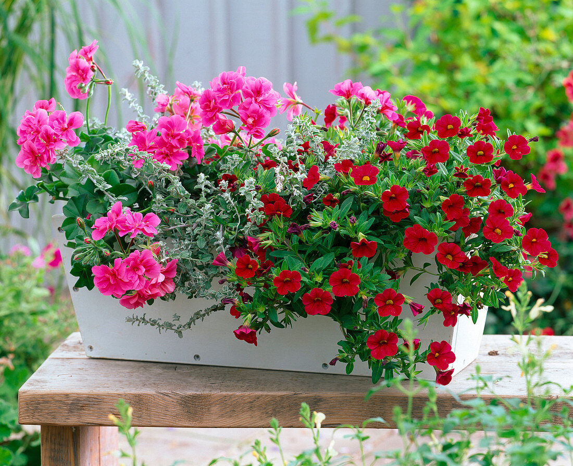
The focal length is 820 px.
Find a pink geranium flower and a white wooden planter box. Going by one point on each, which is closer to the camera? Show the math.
Pink geranium flower: pixel (138, 224), depth ≈ 105.4 cm
White wooden planter box: pixel (231, 349), depth ≈ 119.3 cm
Depths: 105.4 < 119.3
Closer: pink geranium flower
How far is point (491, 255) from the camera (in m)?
1.07
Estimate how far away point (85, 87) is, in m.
1.19
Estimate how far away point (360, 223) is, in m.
1.03
